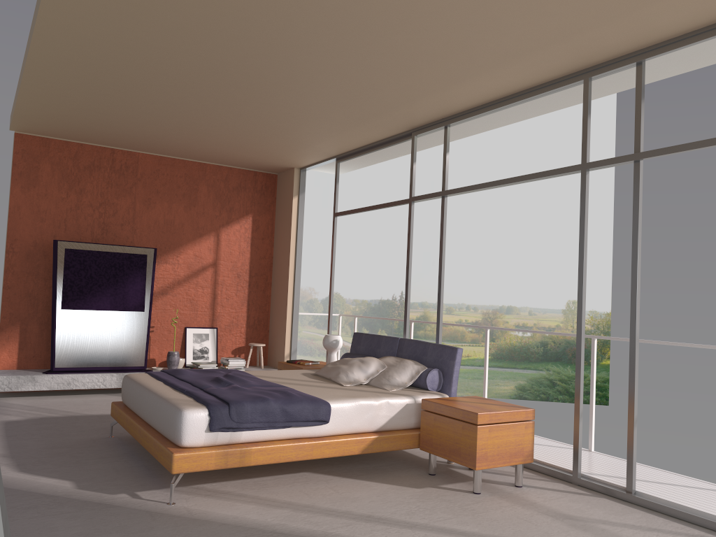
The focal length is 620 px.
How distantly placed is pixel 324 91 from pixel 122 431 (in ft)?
11.8

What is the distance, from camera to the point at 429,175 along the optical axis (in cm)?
2562

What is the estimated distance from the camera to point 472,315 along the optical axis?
25068 millimetres

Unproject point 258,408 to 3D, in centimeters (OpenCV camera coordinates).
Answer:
(-66, 93, 413)

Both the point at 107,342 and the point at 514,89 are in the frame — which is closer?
the point at 514,89

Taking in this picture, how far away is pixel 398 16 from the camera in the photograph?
4049 millimetres

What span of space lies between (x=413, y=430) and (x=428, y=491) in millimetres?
605

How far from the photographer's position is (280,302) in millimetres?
8994

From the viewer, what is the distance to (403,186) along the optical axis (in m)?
25.7

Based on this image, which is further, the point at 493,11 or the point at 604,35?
the point at 604,35

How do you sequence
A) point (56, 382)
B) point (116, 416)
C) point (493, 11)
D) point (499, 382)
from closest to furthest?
point (493, 11)
point (116, 416)
point (56, 382)
point (499, 382)

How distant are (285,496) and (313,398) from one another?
711 mm

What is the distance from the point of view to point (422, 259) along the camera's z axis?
83.6 feet

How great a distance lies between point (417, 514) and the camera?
380cm

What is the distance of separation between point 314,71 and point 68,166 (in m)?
4.32

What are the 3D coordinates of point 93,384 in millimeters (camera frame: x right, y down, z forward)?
(-3164, 1392, 7414)

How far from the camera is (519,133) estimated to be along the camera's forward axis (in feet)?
82.8

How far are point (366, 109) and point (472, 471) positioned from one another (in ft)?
11.3

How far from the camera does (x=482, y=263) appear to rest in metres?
25.1

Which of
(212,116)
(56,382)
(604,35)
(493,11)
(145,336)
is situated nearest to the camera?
(493,11)

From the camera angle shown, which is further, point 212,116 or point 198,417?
point 212,116

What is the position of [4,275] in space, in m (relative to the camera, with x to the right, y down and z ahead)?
(-4.25, 0.09, 7.45)

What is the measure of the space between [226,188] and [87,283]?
2.39 metres
